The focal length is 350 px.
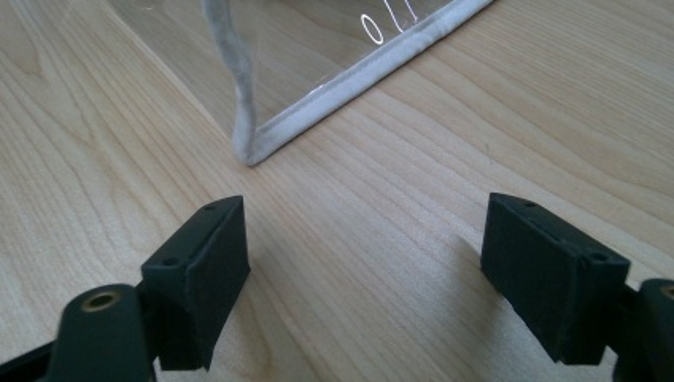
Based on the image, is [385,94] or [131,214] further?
[385,94]

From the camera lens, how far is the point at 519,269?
7.5cm

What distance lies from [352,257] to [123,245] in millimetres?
72

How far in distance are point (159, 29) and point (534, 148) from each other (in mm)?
171

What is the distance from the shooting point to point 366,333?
9.5 centimetres

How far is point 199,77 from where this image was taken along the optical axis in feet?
0.478

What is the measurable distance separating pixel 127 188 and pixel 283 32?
96 millimetres

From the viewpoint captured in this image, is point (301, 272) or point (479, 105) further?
point (479, 105)

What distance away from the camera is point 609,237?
0.360 ft

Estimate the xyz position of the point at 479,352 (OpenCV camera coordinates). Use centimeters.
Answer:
(3.9, 4.4, 9.3)

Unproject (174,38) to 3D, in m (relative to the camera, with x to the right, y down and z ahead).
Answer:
(-0.075, -0.070, 0.158)

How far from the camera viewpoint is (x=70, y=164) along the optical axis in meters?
0.123

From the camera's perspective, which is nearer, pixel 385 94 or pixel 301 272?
pixel 301 272

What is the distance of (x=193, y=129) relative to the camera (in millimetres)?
131

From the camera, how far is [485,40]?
0.521 ft

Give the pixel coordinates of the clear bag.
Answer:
[263, 136]

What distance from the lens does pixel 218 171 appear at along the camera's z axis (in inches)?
4.80

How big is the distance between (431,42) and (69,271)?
6.35 inches
